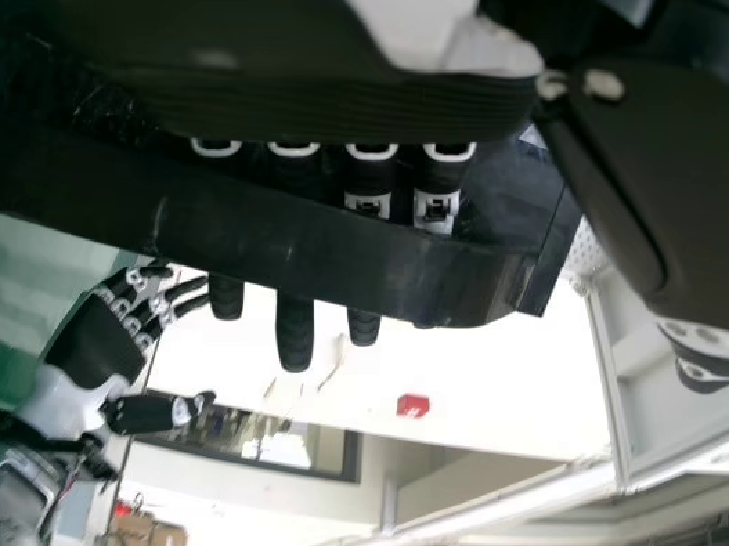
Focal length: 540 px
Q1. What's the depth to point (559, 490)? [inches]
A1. Estimated at 79.5 inches.

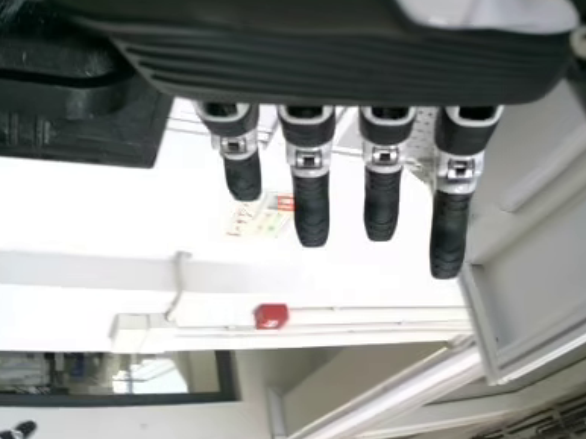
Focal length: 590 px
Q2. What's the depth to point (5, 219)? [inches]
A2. Estimated at 50.9 inches.

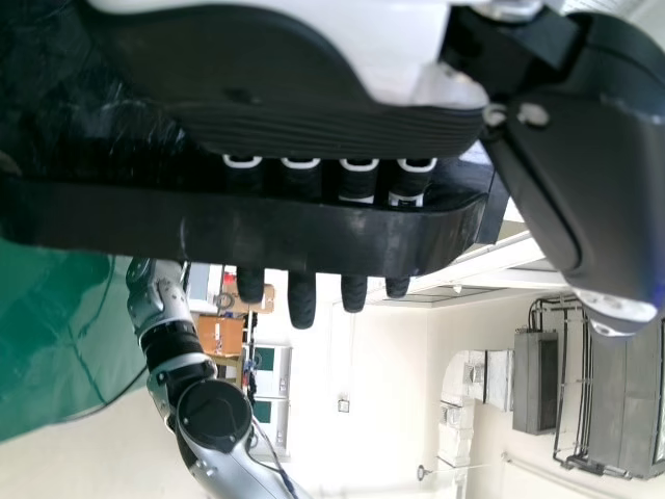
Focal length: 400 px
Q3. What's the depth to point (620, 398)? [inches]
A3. Estimated at 99.5 inches.

